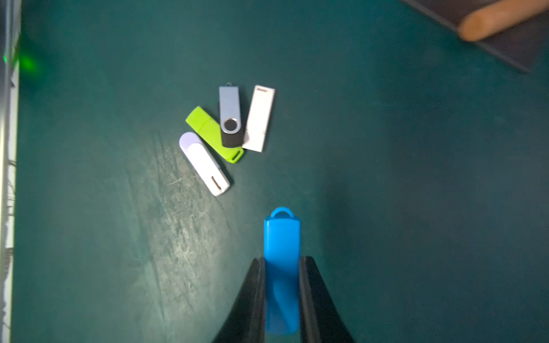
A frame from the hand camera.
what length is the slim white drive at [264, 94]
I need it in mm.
57 mm
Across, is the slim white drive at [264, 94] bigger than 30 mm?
no
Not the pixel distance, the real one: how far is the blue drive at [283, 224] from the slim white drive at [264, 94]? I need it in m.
0.12 m
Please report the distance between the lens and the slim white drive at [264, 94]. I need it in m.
0.18 m
